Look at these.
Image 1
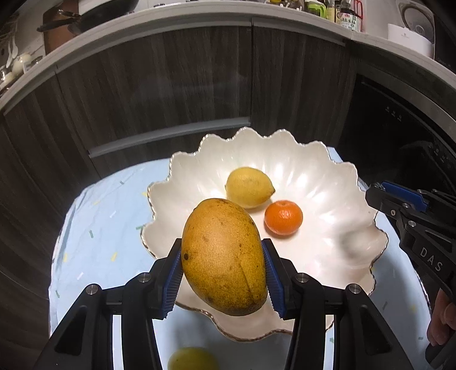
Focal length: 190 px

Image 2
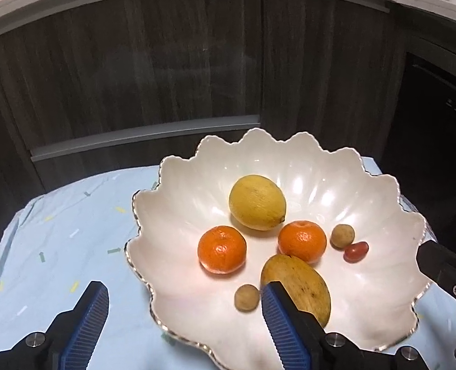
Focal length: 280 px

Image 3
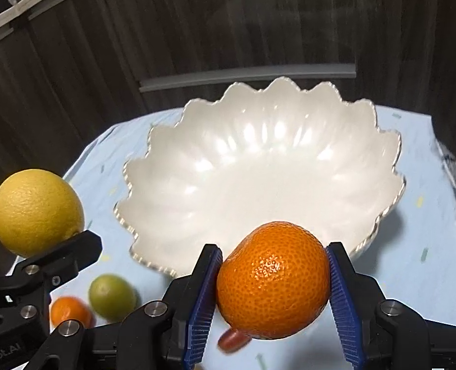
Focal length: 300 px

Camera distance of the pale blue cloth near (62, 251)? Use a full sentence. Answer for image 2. The distance between the lens and the pale blue cloth near (62, 251) is 26.4cm.
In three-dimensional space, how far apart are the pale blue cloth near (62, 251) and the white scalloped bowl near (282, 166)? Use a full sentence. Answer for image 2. The real-world distance between the pale blue cloth near (62, 251) and the white scalloped bowl near (282, 166) is approximately 28.2cm.
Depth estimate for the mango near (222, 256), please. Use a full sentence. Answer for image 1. The mango near (222, 256) lies at roughly 8.8cm from the camera.
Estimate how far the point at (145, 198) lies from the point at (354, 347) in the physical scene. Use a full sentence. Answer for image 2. As the crow flies, the point at (354, 347) to the point at (145, 198) is 21.9cm.
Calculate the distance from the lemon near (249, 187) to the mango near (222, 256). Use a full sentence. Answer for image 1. The distance of the lemon near (249, 187) from the mango near (222, 256) is about 14.1cm.
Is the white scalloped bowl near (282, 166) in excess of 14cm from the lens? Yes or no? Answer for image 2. Yes
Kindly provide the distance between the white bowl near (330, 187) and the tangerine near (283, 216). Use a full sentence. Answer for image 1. Measured in 3D, the distance from the white bowl near (330, 187) to the tangerine near (283, 216) is 10.7cm.
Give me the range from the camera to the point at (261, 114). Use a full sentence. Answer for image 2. The depth of the point at (261, 114) is 65.5cm.
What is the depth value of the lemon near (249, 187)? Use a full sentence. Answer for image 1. The depth at the lemon near (249, 187) is 22.2cm.
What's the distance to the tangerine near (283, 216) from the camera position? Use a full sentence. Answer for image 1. From where the picture was taken, the tangerine near (283, 216) is about 20.3cm away.
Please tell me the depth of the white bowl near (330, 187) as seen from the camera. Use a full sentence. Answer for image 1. In camera coordinates, the white bowl near (330, 187) has a depth of 24.8cm.
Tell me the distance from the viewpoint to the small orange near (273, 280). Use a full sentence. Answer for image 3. The picture puts the small orange near (273, 280) at a depth of 9.1cm.
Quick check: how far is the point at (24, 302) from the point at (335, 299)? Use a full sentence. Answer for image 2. The estimated distance from the point at (335, 299) to the point at (24, 302) is 31.2cm.
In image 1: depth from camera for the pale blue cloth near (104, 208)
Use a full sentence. Along the camera's viewing axis, the pale blue cloth near (104, 208) is 26.1cm out.
